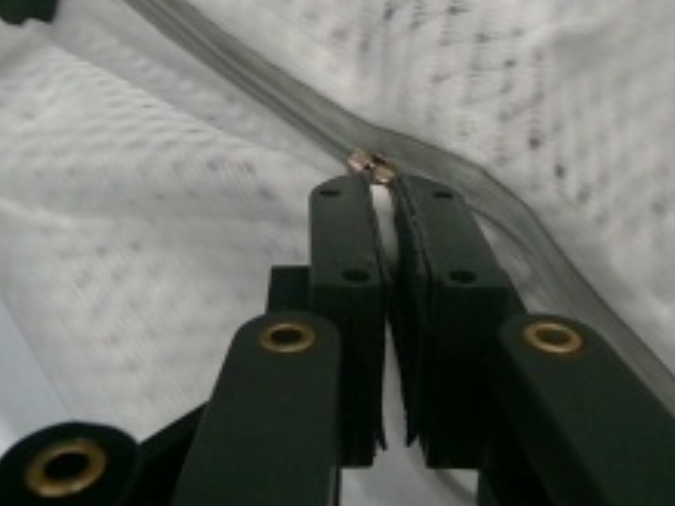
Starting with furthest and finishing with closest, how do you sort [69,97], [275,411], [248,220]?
[69,97] → [248,220] → [275,411]

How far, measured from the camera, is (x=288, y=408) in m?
0.062

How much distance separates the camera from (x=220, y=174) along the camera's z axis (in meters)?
0.148

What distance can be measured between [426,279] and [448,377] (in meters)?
0.012

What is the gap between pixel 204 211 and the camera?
14.9 cm

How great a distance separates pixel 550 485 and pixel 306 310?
0.034 metres

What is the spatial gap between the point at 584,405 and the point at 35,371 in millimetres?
149

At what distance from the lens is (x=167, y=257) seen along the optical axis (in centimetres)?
15.2

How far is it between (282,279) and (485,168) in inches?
2.34

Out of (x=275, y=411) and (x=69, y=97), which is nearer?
(x=275, y=411)

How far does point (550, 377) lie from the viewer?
0.065 m

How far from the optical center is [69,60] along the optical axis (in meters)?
0.180

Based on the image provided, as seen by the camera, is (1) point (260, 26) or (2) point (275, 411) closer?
(2) point (275, 411)

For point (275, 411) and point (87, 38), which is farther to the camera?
point (87, 38)

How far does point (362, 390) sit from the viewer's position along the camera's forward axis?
0.079 m

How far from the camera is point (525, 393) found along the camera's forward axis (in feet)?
0.215

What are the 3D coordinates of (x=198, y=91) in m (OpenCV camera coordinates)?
(-0.035, -0.041, 0.165)

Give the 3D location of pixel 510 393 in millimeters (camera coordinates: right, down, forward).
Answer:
(17, 14, 69)

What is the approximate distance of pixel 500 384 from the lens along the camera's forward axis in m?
0.071

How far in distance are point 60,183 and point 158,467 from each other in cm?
11.8

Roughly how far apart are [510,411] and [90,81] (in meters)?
0.149

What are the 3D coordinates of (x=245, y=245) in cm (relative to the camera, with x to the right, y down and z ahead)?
(-2.0, -0.2, 14.6)

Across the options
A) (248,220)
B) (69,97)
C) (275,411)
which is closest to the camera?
(275,411)
